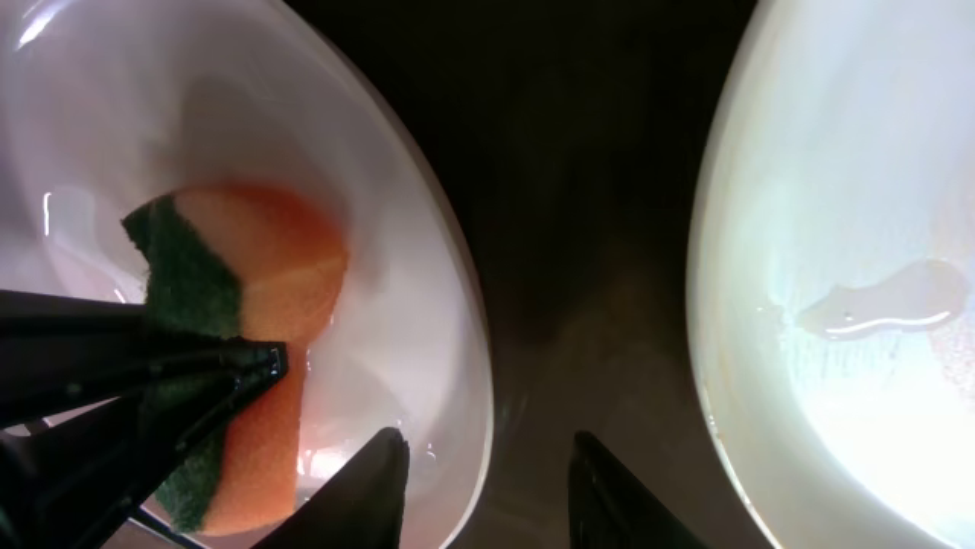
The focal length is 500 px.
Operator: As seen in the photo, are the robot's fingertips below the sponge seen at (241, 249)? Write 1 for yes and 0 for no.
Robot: 1
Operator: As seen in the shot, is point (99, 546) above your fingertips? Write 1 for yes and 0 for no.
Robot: 0
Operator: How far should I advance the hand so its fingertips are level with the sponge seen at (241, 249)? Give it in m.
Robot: approximately 0.03 m
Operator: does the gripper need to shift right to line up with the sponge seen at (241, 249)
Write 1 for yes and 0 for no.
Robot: 0
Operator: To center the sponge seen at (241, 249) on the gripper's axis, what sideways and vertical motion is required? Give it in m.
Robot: 0.05 m left, 0.03 m up
